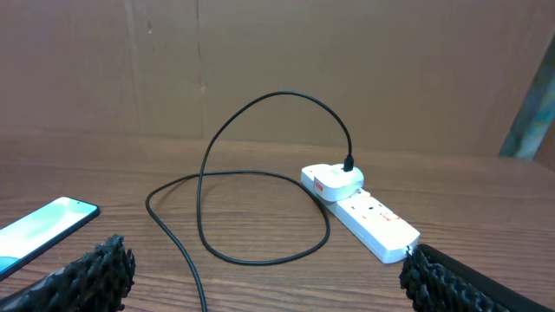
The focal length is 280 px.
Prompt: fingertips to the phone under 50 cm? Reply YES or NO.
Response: YES

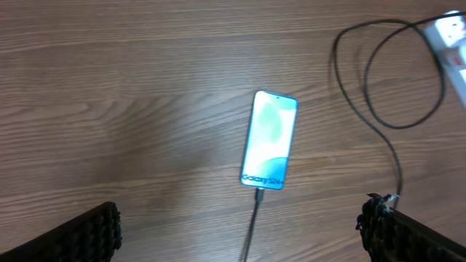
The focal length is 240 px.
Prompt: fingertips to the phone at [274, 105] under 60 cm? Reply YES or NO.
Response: YES

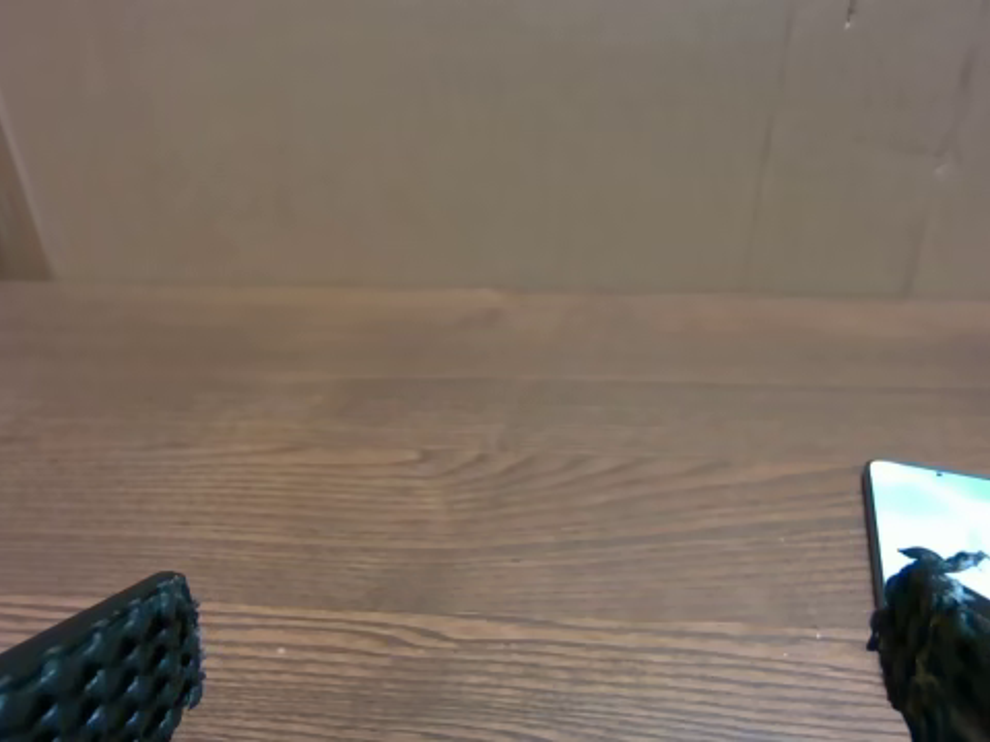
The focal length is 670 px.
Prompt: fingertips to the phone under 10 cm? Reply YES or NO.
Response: NO

